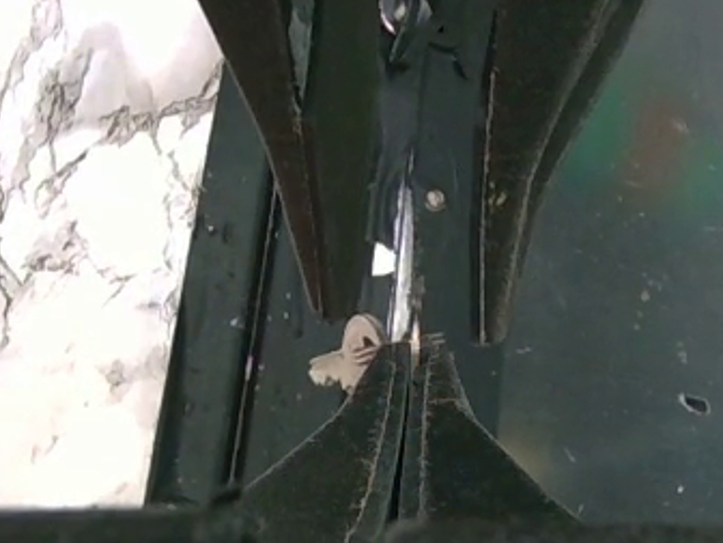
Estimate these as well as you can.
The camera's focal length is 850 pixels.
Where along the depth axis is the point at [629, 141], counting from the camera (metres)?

0.485

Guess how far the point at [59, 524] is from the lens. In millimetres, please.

36

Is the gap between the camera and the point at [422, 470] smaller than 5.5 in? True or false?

True.

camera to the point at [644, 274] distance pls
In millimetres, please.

470

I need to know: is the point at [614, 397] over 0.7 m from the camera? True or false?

False.

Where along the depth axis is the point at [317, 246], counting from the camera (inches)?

5.8

